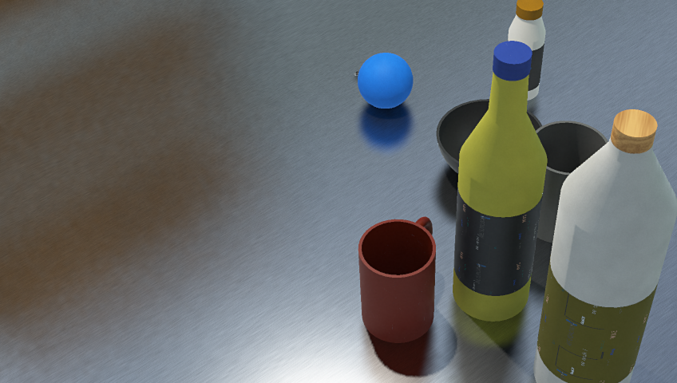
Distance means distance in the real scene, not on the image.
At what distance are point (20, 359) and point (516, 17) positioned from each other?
0.65m

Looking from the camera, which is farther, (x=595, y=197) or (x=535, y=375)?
(x=535, y=375)

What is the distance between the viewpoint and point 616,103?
3.902 ft

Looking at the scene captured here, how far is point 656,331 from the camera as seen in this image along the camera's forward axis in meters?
0.95

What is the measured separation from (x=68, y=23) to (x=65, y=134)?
232mm

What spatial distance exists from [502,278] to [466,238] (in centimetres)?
5.5

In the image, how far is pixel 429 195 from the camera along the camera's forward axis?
109.7cm

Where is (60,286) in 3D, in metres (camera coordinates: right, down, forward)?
(-0.290, 0.098, 1.032)

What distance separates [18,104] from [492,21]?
620mm

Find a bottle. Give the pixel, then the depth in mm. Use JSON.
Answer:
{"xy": [499, 196], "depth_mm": 848}

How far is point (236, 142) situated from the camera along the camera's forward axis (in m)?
1.17

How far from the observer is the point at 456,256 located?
3.116 ft

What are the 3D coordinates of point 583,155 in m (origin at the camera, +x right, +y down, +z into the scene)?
(0.258, -0.037, 1.041)

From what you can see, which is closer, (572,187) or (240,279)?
(572,187)

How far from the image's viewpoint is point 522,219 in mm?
873

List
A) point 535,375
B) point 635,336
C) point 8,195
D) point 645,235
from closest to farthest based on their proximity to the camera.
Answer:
1. point 645,235
2. point 635,336
3. point 535,375
4. point 8,195

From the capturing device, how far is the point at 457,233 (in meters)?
0.93

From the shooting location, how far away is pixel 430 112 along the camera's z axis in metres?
1.19
